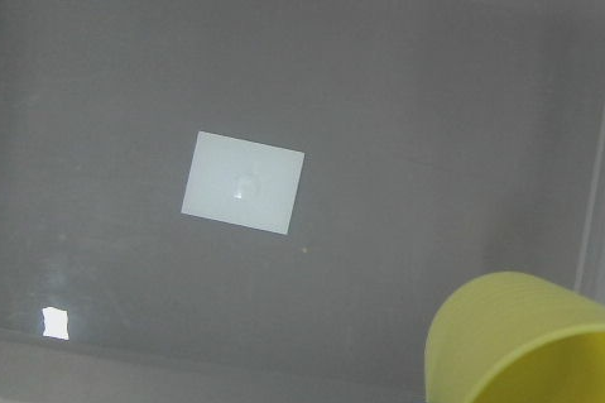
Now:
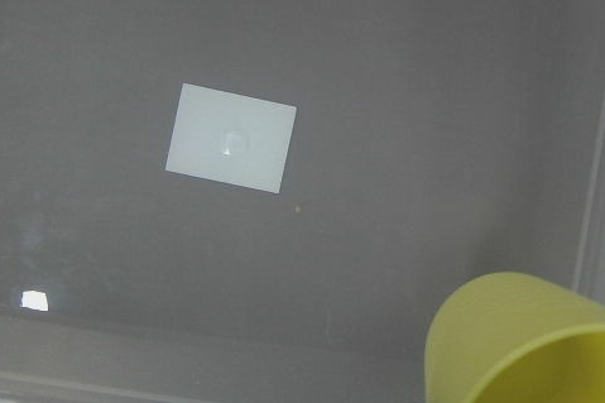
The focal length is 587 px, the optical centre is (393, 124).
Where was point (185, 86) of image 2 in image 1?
[200, 134]
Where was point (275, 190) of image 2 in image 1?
[284, 231]
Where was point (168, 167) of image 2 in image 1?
[184, 210]
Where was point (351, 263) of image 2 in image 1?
[356, 303]
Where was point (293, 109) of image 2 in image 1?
[301, 155]
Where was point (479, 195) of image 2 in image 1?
[479, 237]
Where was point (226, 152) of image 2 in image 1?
[238, 195]
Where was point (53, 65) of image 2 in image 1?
[79, 113]
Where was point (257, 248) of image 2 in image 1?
[266, 287]
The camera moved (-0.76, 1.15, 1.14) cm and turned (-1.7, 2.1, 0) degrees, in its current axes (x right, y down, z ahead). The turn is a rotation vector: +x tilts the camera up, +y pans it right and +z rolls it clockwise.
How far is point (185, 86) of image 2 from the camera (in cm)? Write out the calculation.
In image 1: (200, 134)
Lens distortion: small
Without the rotation = (200, 134) rotated by (1.7, -2.1, 0) degrees = (176, 117)
Shift in y = 117 − 86 = 31 px
Pixels from centre = 117 − 124 = -7 px
Depth = (focal length × move down − pixels from centre × move ahead) ÷ shift = (587 × 1.15 − (-7) × 1.14) ÷ 31 = (675.05 − (-7.98)) ÷ 31 = 683.03 ÷ 31 = 22.0 cm
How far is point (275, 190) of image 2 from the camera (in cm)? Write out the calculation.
In image 1: (284, 231)
Lens distortion: small
Without the rotation = (284, 231) rotated by (1.7, -2.1, 0) degrees = (262, 214)
Shift in y = 214 − 190 = 24 px
Pixels from centre = 214 − 124 = 90 px
Depth = (focal length × move down − pixels from centre × move ahead) ÷ shift = (587 × 1.15 − 90 × 1.14) ÷ 24 = (675.05 − 102.6) ÷ 24 = 572.45 ÷ 24 = 23.9 cm
